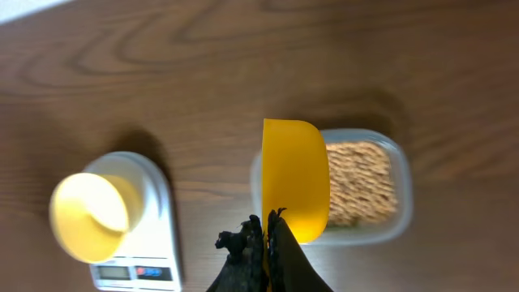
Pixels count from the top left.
Would the pale yellow bowl @ (92, 222) get closer to the centre if the camera's view shifted left?
Options: no | yes
yes
To push the pale yellow bowl @ (92, 222) off the nearer of the photo's left and right edges, which side of it do I poke, right or left?
Options: right | left
right
